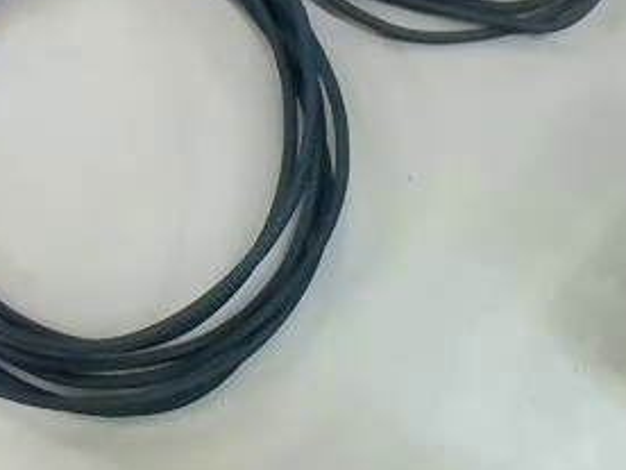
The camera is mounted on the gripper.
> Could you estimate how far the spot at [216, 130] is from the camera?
roughly 267 mm
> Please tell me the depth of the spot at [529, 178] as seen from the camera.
roughly 264 mm
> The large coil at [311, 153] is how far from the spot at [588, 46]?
roughly 109 mm
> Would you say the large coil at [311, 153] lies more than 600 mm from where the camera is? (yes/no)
no
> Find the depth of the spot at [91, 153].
roughly 265 mm
